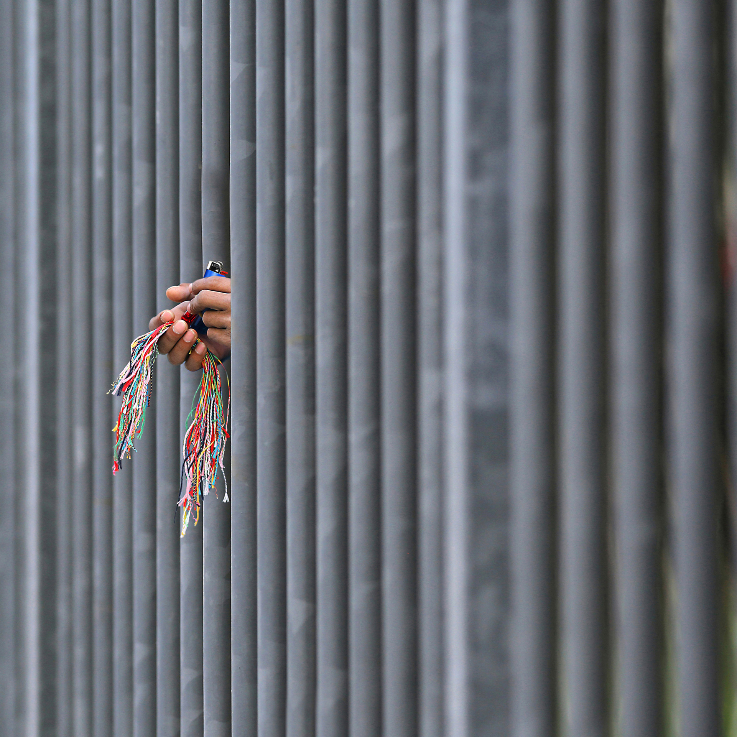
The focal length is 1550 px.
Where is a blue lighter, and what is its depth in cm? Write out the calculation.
Position in the image: (209, 272)
Edges: (198, 336), (216, 261)
Apparent span = √((216 - 198)² + (336 - 261)²) = 77 px
Real span ≈ 7.0 cm
Distance from the camera = focal length · real span / apparent span = 1550 · 7.0 / 77 = 140.9 cm
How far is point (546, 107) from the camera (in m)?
1.09
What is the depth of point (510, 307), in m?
1.11
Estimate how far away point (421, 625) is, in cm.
120.2
